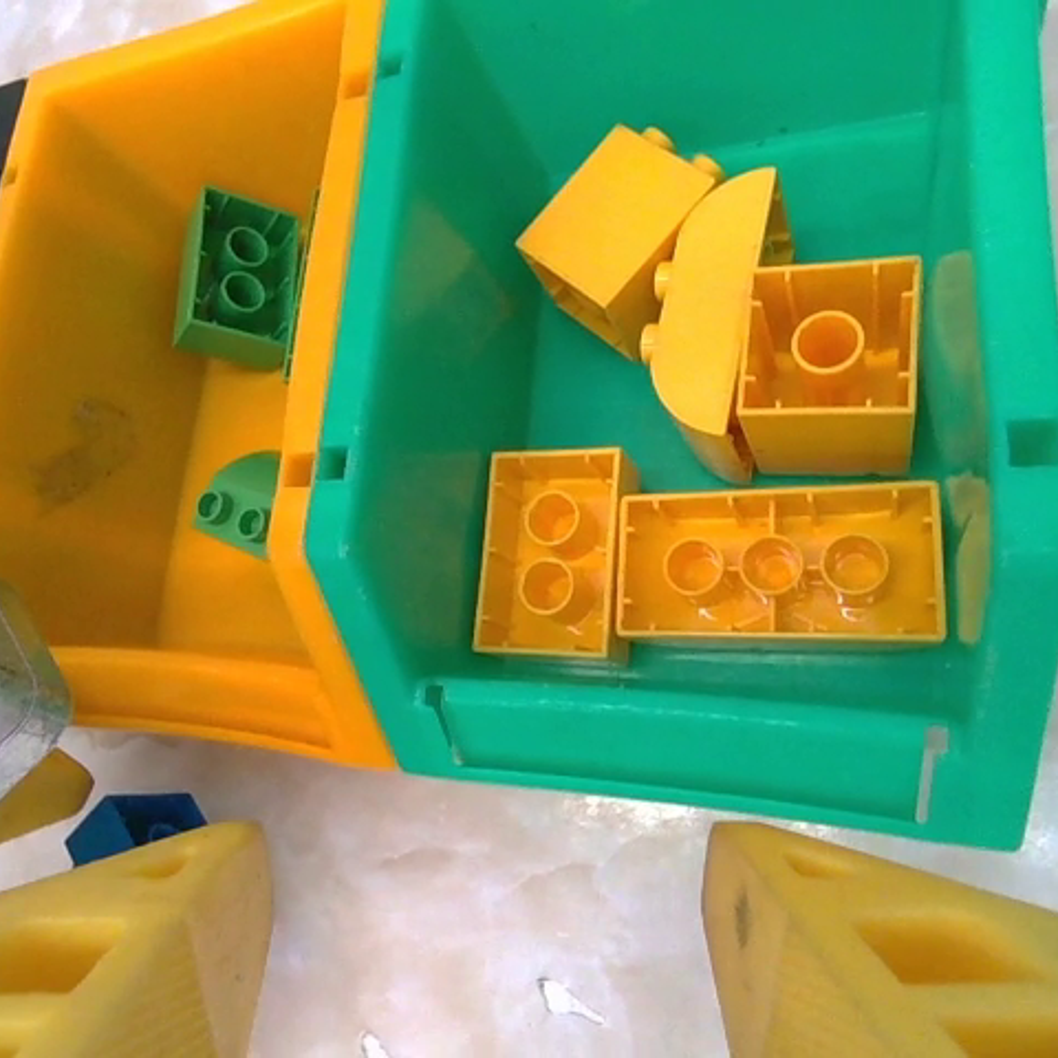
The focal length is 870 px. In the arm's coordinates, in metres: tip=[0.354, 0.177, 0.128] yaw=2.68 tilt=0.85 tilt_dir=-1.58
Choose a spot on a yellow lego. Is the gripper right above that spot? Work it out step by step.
Yellow lego: pixel (554, 501)
Spot straight below the gripper: (717, 832)
Offset right in the image ≈ -0.026 m
Offset up in the image ≈ 0.073 m
Image right, in the arm's axes = (cos(yaw), sin(yaw)) = (cos(2.68), sin(2.68)) = (-0.895, 0.445)
Image up, in the arm's axes = (-sin(yaw), cos(yaw)) = (-0.445, -0.895)
Move = offset right × image right + offset up × image up = -0.026 × (-0.895, 0.445) + 0.073 × (-0.445, -0.895) = (-0.009, -0.077) m
New position = tip + move = (0.354, 0.177) + (-0.009, -0.077) = (0.345, 0.100) m
Length of the move = √((-0.009)² + (-0.077)²) = 0.078 m
Lined up (within 0.02 m)? 0.078 ≥ 0.02, so no
